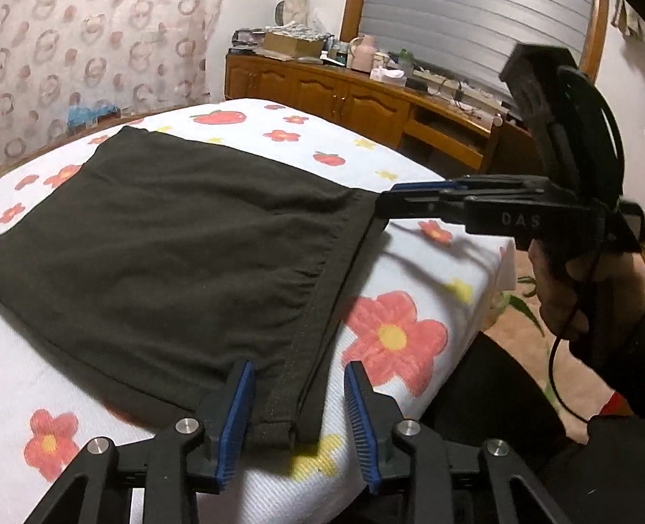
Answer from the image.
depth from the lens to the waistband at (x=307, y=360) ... 13.4 cm.
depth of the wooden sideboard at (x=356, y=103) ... 134.4 cm.
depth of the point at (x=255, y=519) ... 8.0 cm.
